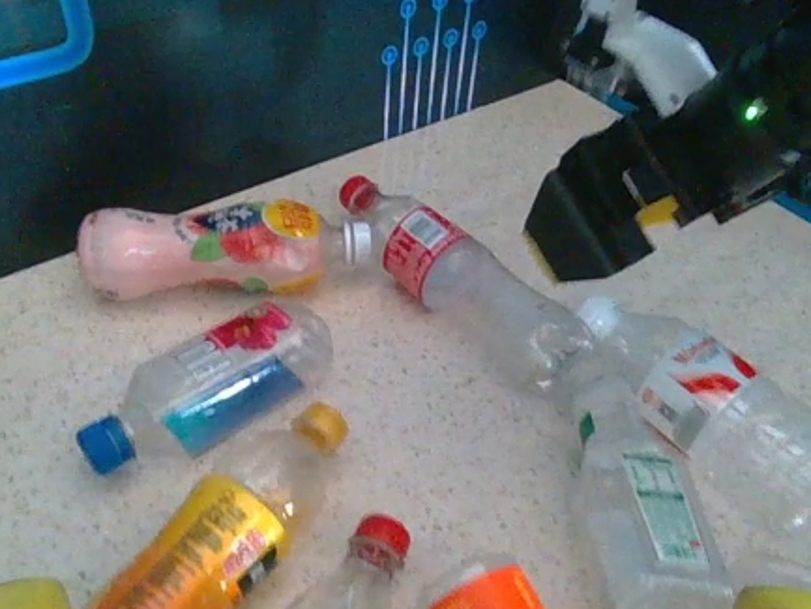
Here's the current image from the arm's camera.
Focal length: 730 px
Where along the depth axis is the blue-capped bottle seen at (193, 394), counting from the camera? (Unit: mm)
I'd estimate 427 millimetres.

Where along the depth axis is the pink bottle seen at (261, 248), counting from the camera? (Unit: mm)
I'd estimate 514 millimetres.

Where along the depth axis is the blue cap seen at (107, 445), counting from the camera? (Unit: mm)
I'd estimate 413 millimetres.

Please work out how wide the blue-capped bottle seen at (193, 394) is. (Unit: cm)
Roughly 6 centimetres.

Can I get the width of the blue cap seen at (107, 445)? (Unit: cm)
That'd be about 3 centimetres.

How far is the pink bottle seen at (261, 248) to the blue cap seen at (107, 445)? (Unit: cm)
About 18 centimetres.

